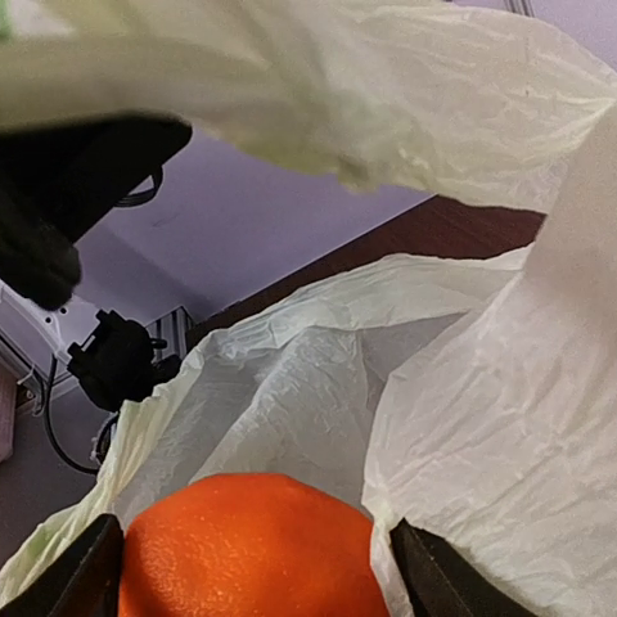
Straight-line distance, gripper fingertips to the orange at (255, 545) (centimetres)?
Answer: 1.6 cm
